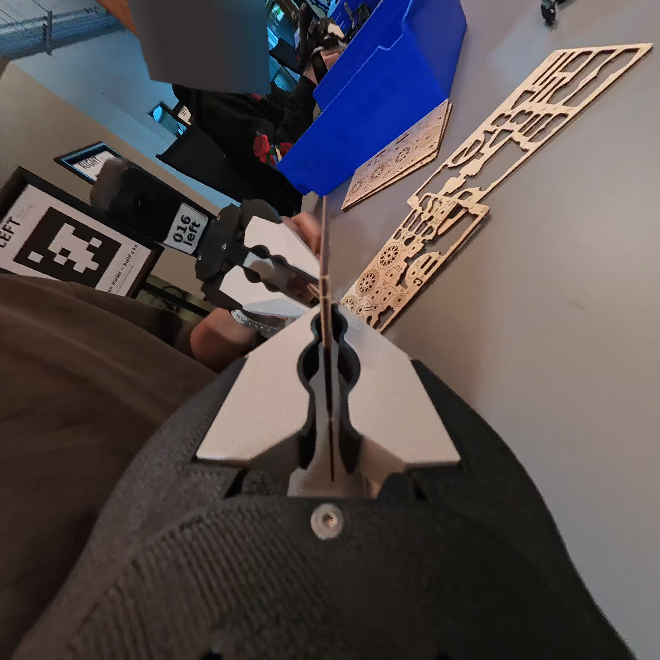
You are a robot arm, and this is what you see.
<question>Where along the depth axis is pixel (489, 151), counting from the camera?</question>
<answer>9.8 inches</answer>
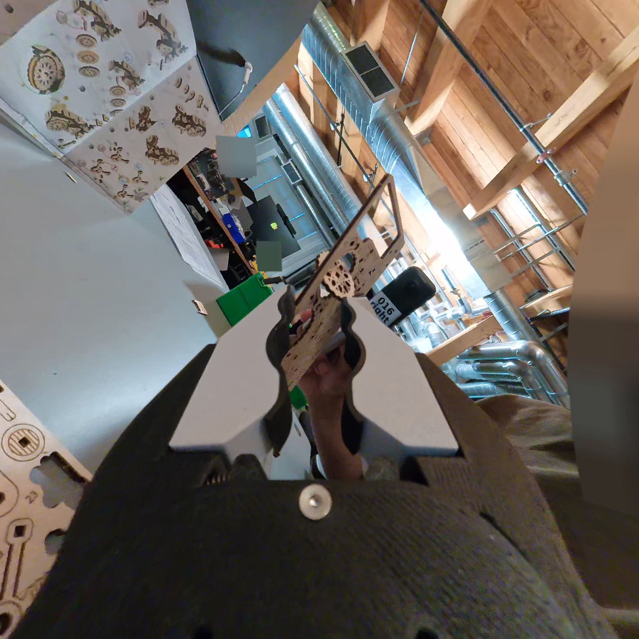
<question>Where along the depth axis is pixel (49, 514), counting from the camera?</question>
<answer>3.7 inches</answer>
